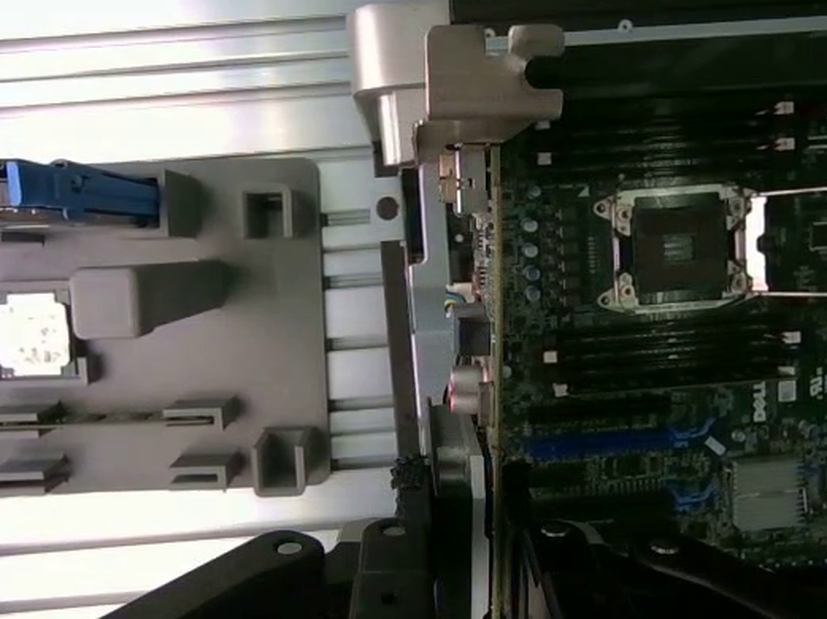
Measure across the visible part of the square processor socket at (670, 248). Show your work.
Real size ≈ 7.9 cm
Endpoints: (613, 251), (743, 246)
Apparent size = √((743 − 613)² + (251 − 246)²) = 130 px
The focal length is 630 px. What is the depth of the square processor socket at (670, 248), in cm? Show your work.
Depth = focal length × real size / apparent size = 630 × 7.9 / 130 = 38.3 cm
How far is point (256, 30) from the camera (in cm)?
37.6
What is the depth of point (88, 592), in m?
0.41
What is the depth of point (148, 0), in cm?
37.3
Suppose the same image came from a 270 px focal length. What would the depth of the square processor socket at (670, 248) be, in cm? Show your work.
Depth = focal length × real size / apparent size = 270 × 7.9 / 130 = 16.4 cm
